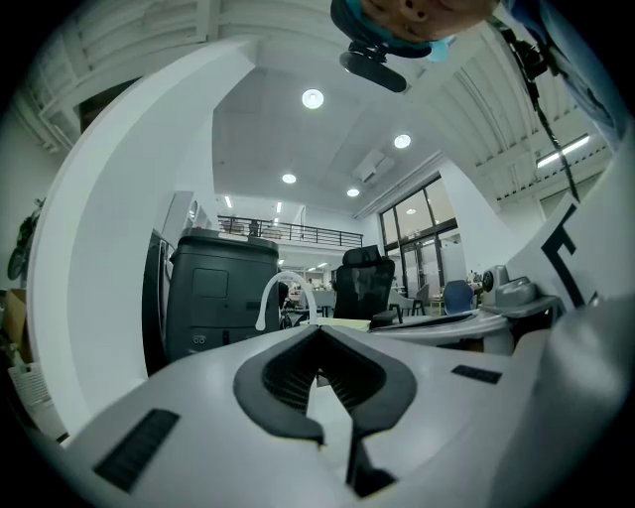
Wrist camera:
Would you say the office chair @ 362,283 sits under 2 m away from the camera? (yes/no)
Answer 'None' if you can't see it. Answer: yes
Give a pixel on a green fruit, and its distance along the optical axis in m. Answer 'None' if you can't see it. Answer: None
